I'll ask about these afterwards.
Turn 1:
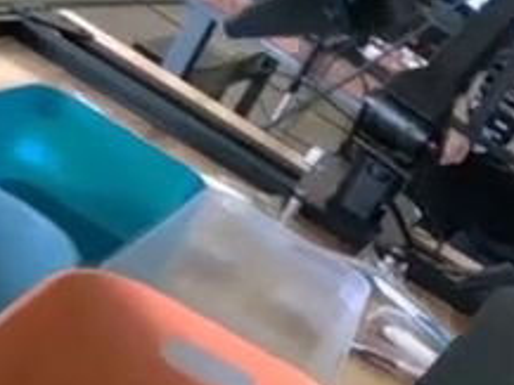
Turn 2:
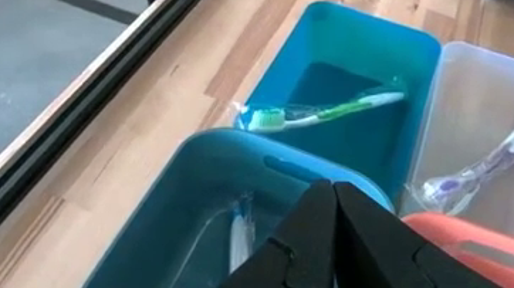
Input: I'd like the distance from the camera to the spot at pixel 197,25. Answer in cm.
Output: 49.4 cm
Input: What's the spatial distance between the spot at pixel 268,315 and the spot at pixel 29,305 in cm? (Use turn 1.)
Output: 26.3 cm
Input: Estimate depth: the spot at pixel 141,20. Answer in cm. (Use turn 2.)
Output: 47.4 cm
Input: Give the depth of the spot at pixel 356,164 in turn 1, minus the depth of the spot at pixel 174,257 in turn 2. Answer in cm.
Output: 45.7 cm
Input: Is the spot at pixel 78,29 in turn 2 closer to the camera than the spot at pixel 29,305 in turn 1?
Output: no
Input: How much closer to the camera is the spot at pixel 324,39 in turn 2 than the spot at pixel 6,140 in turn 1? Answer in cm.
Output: 10.7 cm
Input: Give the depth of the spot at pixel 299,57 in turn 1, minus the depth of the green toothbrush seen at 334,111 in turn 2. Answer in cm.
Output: 144.6 cm
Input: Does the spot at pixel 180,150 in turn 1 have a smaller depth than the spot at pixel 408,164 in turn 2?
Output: no
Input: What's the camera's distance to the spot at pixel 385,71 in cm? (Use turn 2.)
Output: 44.0 cm
